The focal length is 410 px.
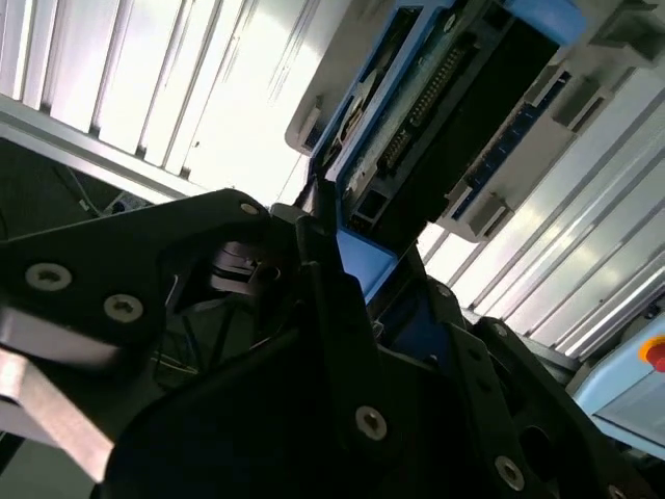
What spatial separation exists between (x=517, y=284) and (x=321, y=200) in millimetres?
357

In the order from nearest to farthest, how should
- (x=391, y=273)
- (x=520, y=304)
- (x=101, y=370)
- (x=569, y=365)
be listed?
(x=101, y=370) < (x=391, y=273) < (x=520, y=304) < (x=569, y=365)

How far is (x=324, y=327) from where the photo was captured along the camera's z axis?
0.077m

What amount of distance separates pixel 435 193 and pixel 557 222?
329 millimetres

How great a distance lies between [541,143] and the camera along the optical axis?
34.3 cm

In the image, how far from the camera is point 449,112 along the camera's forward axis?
4.29 inches

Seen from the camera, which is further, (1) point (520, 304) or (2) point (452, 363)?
(1) point (520, 304)

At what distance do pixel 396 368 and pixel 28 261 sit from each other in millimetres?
70

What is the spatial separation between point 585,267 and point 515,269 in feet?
0.233

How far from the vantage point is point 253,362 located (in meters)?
0.074

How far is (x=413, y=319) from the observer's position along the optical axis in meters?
0.118

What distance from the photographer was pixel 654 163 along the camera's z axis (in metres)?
0.360

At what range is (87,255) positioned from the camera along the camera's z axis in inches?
2.84

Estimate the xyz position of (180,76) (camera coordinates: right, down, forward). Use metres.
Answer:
(-0.119, -0.136, 0.324)

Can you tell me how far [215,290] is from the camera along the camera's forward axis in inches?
4.09

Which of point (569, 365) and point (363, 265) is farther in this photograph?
point (569, 365)

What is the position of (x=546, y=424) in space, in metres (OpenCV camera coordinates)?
(0.049, 0.041, 0.093)

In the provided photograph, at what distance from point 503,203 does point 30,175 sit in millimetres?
1371

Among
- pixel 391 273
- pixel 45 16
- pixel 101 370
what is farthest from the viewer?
pixel 45 16

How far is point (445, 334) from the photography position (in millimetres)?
99

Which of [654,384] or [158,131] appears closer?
[158,131]

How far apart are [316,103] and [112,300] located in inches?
11.30

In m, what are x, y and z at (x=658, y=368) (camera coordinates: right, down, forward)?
(0.324, 0.120, 0.403)
